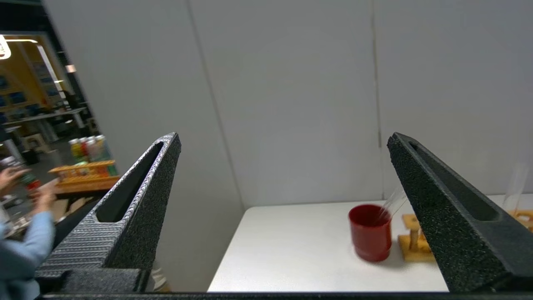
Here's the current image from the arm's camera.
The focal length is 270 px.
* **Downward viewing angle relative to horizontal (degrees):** 21
